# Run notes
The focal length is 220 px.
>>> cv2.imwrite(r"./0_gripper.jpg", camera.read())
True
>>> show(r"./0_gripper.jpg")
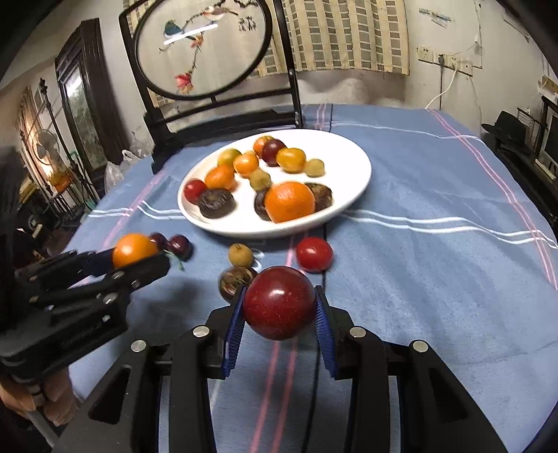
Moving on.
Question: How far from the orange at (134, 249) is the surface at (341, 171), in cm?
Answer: 25.3 centimetres

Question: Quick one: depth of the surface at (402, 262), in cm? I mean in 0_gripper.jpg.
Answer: 17.5 centimetres

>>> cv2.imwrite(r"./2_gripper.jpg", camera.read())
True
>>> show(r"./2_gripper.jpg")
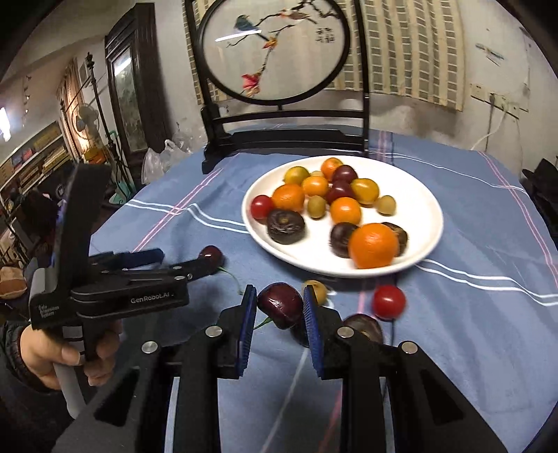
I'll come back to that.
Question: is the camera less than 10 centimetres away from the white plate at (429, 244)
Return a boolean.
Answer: False

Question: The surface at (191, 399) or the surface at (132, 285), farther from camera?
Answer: The surface at (132, 285)

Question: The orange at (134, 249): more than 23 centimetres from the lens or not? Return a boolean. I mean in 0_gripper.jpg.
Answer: False

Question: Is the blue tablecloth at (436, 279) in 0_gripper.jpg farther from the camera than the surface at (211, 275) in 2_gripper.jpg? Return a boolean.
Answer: False

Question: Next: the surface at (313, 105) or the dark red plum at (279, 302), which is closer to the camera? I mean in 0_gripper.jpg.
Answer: The dark red plum at (279, 302)

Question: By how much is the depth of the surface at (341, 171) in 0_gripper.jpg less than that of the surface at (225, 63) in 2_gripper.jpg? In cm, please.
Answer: 4.4 centimetres

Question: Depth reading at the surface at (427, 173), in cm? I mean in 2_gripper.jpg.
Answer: 33.8 centimetres

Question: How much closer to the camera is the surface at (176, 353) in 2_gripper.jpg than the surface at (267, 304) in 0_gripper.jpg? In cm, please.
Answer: 2.6 centimetres

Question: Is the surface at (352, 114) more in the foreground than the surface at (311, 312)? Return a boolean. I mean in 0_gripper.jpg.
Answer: False

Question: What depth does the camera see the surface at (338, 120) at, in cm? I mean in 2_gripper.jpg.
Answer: 93.3 centimetres

